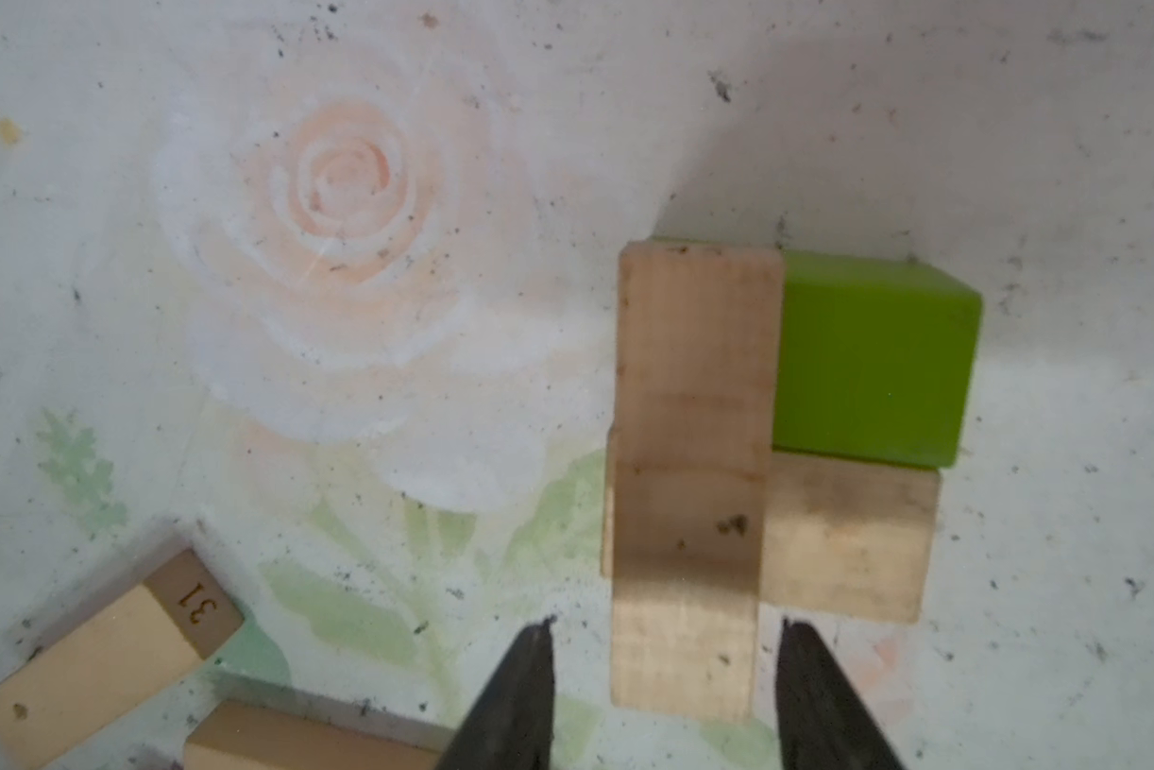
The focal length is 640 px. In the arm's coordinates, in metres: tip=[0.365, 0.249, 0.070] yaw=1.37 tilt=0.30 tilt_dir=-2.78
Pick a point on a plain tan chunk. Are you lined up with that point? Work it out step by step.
Plain tan chunk: at (163, 628)
Where the gripper would land: (671, 598)
Offset right in the picture ~ -0.132 m
Offset up in the picture ~ -0.041 m
Picture right, in the arm's axes = (cos(yaw), sin(yaw)) = (cos(1.37), sin(1.37)) = (0.199, 0.980)
Picture up, in the arm's axes = (-sin(yaw), cos(yaw)) = (-0.980, 0.199)
Move = offset right * picture right + offset up * picture up = -0.132 * (0.199, 0.980) + (-0.041) * (-0.980, 0.199) = (0.014, -0.138) m
Target = tip + move = (0.365, 0.249) + (0.014, -0.138) = (0.379, 0.111) m
Distance to move = sqrt(0.014**2 + (-0.138)**2) = 0.139 m
Lined up (within 0.02 m)? 0.139 >= 0.02, so no
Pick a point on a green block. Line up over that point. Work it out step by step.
Green block: at (881, 321)
Where the gripper would land: (671, 598)
Offset right in the picture ~ 0.033 m
Offset up in the picture ~ 0.041 m
Picture right, in the arm's axes = (cos(yaw), sin(yaw)) = (cos(1.37), sin(1.37)) = (0.199, 0.980)
Picture up, in the arm's axes = (-sin(yaw), cos(yaw)) = (-0.980, 0.199)
Move = offset right * picture right + offset up * picture up = 0.033 * (0.199, 0.980) + 0.041 * (-0.980, 0.199) = (-0.034, 0.040) m
Target = tip + move = (0.365, 0.249) + (-0.034, 0.040) = (0.331, 0.289) m
Distance to move = sqrt((-0.034)**2 + 0.040**2) = 0.052 m
Lined up before moving (within 0.02 m)? 0.052 >= 0.02, so no
